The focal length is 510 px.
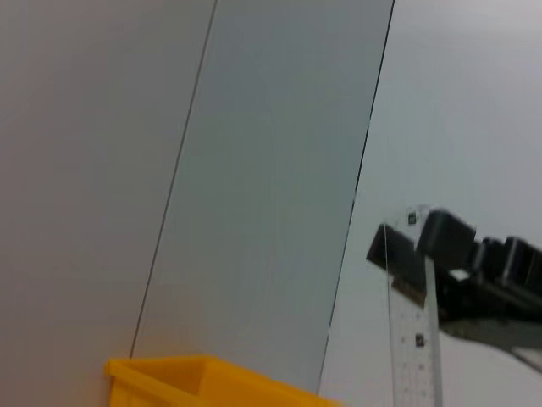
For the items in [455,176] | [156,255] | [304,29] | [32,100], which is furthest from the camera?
[455,176]

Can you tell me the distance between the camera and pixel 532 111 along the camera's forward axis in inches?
28.58

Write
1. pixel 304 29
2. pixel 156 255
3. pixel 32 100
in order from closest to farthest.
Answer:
1. pixel 32 100
2. pixel 156 255
3. pixel 304 29

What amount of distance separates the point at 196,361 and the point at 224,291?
0.082 metres

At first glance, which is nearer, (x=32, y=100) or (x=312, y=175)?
(x=32, y=100)

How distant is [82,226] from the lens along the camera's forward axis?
419 millimetres

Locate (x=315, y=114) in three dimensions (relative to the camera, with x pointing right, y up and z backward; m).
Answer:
(0.069, 0.124, -0.703)

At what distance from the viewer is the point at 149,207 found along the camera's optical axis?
1.559 ft

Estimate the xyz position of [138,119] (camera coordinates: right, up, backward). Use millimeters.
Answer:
(-111, 75, -454)

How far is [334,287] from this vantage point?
81.1cm

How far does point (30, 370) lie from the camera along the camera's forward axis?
395 millimetres

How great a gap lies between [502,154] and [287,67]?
1.107ft

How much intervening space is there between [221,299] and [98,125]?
0.812 feet

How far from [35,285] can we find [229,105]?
0.268 m

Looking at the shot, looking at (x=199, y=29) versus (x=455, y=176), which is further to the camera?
(x=455, y=176)

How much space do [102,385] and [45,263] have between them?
12.8 cm

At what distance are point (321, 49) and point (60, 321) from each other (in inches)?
18.78

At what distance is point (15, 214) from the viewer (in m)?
0.372

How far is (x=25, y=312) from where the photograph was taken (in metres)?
0.387

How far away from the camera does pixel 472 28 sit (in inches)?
31.20

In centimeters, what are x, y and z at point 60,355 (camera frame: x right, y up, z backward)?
(-16.3, -12.0, -41.5)

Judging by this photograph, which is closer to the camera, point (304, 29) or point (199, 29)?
point (199, 29)

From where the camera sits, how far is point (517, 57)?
751mm
